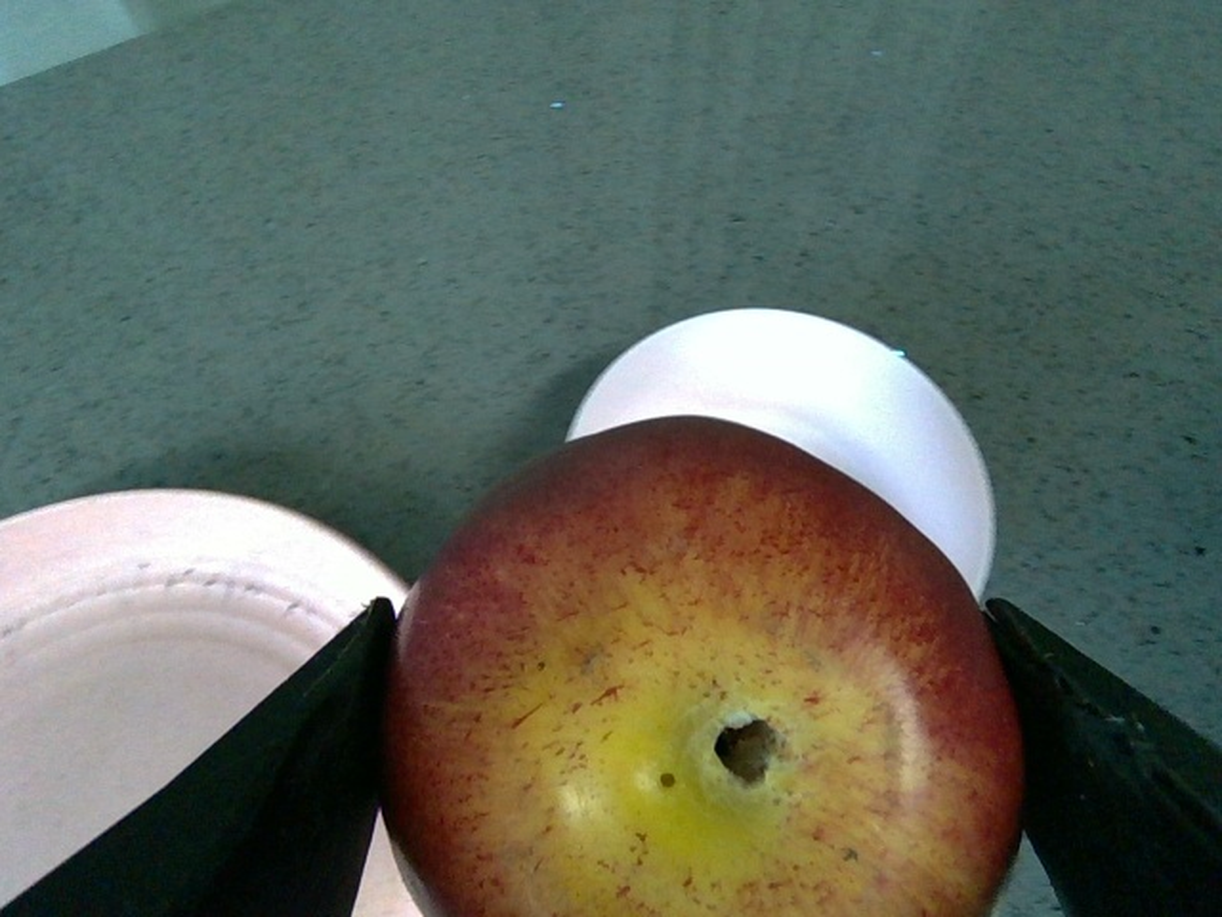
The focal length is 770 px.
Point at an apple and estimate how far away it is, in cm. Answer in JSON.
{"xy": [694, 682], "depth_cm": 7.1}
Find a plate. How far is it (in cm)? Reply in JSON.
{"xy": [799, 377], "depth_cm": 24.6}
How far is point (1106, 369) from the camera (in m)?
0.287
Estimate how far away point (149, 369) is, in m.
0.285
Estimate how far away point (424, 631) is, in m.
0.081
